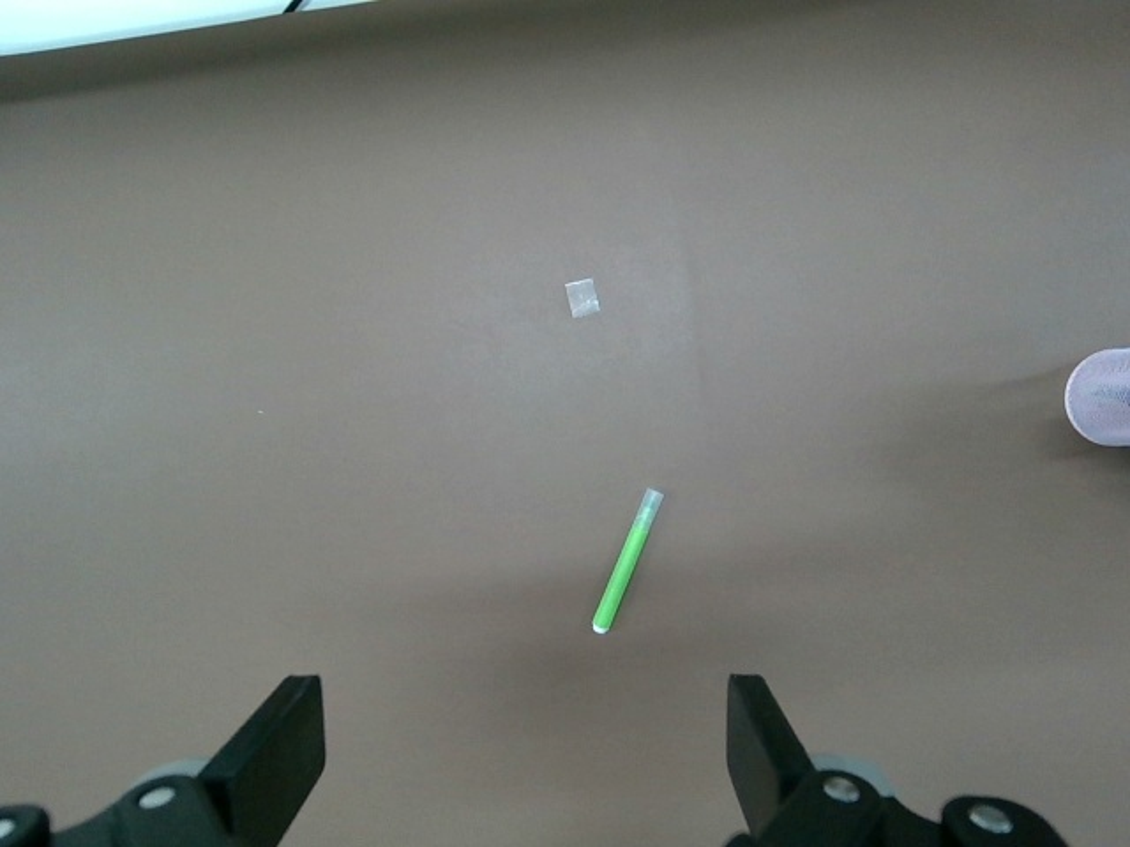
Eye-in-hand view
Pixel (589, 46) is 0.00 meters above the table.
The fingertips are 0.43 meters off the table.
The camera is 0.59 meters above the table.
